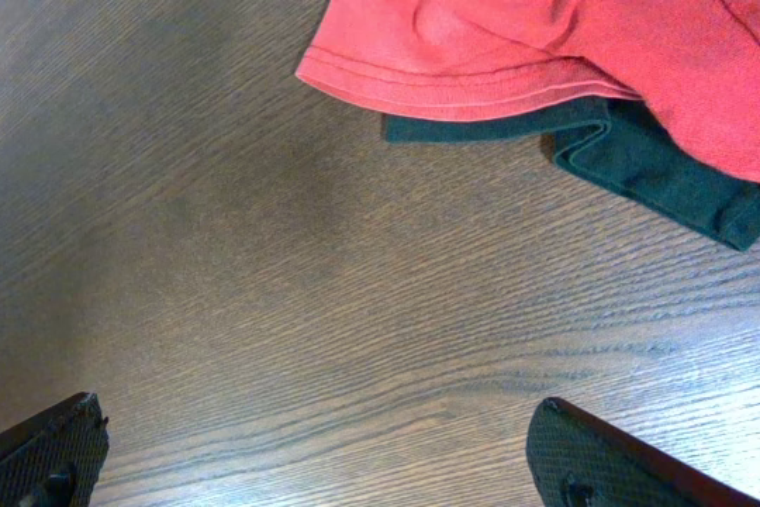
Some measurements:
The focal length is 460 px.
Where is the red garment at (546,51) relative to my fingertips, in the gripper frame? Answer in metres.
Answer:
Right by 0.10 m, up by 0.07 m, forward by 0.14 m.
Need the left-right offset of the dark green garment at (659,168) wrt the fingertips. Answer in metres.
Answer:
Right by 0.14 m.
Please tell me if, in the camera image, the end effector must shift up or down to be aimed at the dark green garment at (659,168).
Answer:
Up.
